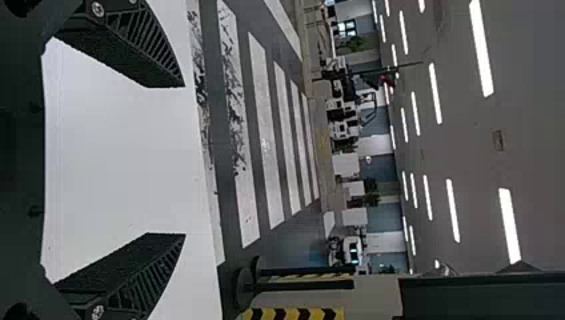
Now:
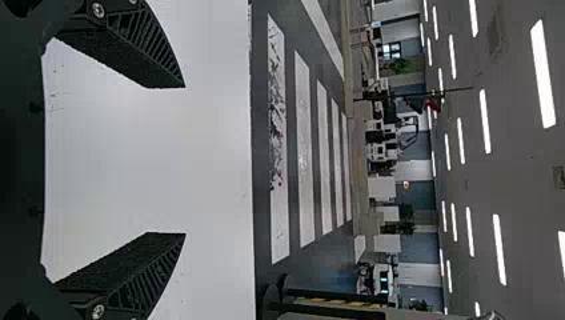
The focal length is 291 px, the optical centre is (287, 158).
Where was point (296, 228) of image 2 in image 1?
[264, 211]
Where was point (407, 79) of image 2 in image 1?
[363, 56]
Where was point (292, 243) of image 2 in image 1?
[261, 225]
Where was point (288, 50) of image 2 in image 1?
[241, 32]
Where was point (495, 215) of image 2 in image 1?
[447, 180]
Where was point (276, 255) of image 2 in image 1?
[246, 239]
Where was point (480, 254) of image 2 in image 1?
[437, 216]
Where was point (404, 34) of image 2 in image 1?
[358, 11]
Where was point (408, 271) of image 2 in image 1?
[376, 240]
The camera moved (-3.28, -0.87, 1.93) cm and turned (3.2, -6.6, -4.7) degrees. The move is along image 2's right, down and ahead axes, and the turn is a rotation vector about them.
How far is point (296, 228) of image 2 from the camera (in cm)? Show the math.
In image 1: (264, 211)
Lens distortion: small
Without the rotation = (264, 211) rotated by (-3.2, 6.6, 4.7) degrees = (293, 227)
Disparity in x = 293 - 296 = -3 px, too small to triangulate
Depth ≈ 303.2 cm
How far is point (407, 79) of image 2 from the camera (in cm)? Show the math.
In image 1: (363, 56)
Lens distortion: small
Without the rotation = (363, 56) rotated by (-3.2, 6.6, 4.7) degrees = (406, 78)
Disparity in x = 406 - 407 = -1 px, too small to triangulate
Depth ≈ 1299.3 cm
